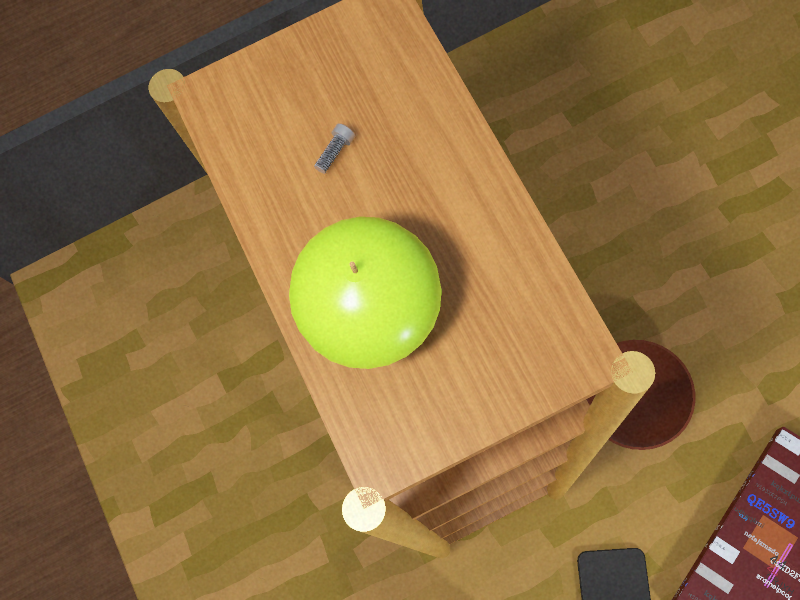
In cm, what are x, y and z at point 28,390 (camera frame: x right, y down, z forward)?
(-79.0, 19.2, 200.3)

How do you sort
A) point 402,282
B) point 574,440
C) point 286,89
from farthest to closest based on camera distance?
point 574,440, point 286,89, point 402,282

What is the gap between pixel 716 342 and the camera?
3.750 ft

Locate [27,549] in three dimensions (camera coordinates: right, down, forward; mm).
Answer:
(-754, 505, 1907)

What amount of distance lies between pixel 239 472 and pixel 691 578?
0.541m

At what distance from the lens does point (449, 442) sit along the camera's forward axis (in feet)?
1.555

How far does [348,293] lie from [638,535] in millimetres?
775

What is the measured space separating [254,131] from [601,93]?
81.8 centimetres

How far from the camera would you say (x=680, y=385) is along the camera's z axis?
43.68 inches

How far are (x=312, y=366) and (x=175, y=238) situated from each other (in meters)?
0.811

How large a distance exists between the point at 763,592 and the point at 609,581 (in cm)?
16.5

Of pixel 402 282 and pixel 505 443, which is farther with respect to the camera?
pixel 505 443

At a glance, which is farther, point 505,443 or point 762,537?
point 762,537

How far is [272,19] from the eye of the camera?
1.050m

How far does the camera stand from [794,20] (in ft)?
4.112

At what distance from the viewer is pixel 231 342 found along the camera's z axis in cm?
120.5

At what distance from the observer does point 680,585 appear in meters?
1.069

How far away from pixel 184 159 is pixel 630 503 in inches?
27.52

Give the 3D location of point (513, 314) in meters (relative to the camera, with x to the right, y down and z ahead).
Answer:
(0.059, 0.008, 0.489)

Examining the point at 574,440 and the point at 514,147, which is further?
the point at 514,147

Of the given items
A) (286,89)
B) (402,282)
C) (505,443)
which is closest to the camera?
(402,282)

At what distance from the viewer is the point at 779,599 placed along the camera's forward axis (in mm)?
1028

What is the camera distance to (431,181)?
0.515m
